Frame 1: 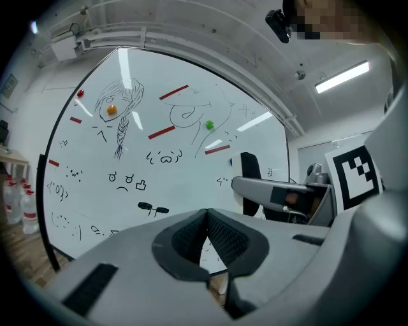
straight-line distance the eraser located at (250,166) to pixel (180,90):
34.4 cm
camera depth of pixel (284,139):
58.4 cm
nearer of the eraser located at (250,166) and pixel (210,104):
the eraser located at (250,166)
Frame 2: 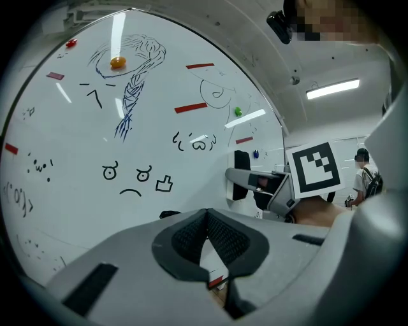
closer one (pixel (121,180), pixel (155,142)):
pixel (121,180)
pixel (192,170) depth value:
16.9 cm
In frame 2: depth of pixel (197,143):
17.9 cm
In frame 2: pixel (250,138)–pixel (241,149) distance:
8.0 cm
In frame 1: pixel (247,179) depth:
12.1 cm
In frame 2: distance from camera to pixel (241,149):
26.2 cm
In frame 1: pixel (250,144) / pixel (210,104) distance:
23.4 cm
